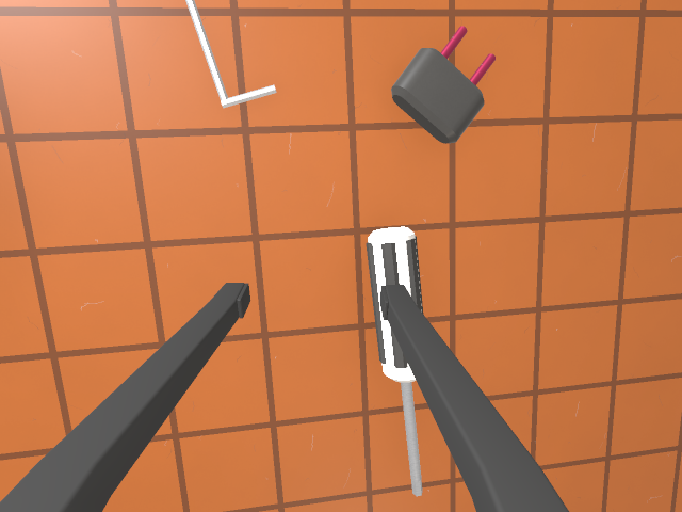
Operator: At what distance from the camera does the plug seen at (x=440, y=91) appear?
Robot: Roughly 6 in.
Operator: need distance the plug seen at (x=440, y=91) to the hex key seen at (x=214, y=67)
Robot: Roughly 4 in.
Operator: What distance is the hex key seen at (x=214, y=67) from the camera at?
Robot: Roughly 6 in.
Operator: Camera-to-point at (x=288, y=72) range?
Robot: Roughly 6 in.
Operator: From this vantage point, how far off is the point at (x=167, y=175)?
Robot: Roughly 6 in.
